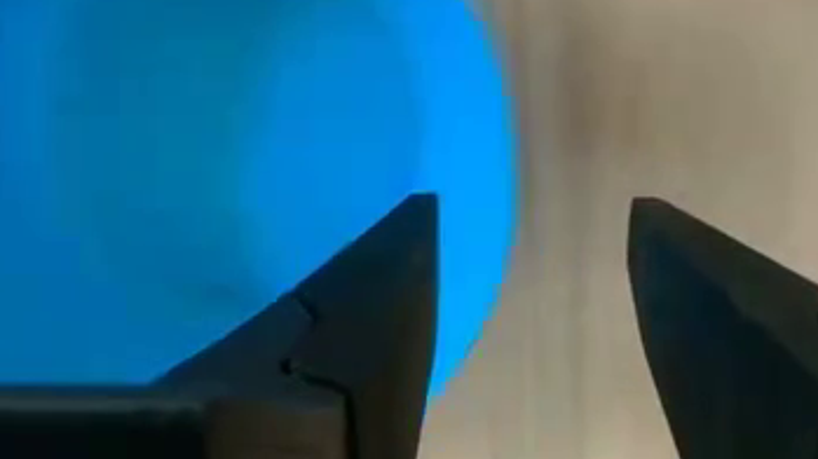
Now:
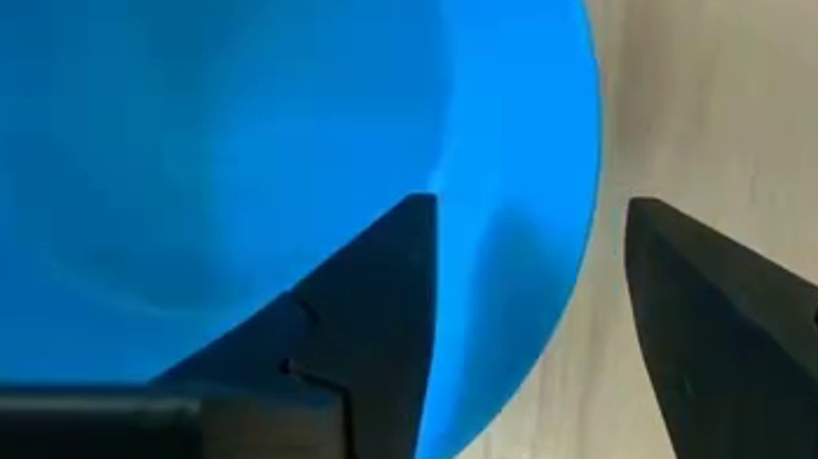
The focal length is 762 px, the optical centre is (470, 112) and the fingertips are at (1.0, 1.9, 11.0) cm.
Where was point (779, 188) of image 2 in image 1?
[713, 166]
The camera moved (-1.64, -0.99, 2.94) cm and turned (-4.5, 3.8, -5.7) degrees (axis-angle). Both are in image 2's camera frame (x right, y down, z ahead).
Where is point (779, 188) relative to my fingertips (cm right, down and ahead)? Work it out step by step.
In image 1: (713, 166)
Lens distortion: small
Corrected for the turn = (713, 166) rotated by (4.5, -3.8, 5.7) degrees = (654, 127)
Shift in x = 654 - 779 = -125 px
Pixels from centre = 654 - 470 = 184 px
Depth = (focal length * move right - pixels from centre * move ahead) / shift = (762 * (-1.64) - 184 * 2.94) / (-125) = (-1249.68 - 540.96) / (-125) = -1790.64 / (-125) = 14.3 cm
Right of the camera = (x - centre x) * depth / focal length = (779 - 470) * 14.3 / 762 = 5.8 cm
Down from the camera = (y - centre y) * depth / focal length = (188 - 112) * 14.3 / 762 = 1.4 cm
From the fingertips = (right, down, depth) - fingertips = (5.8, 1.4, 14.3) - (1.0, 1.9, 11.0) = (4.8, -0.5, 3.3) cm
Between the fingers? no
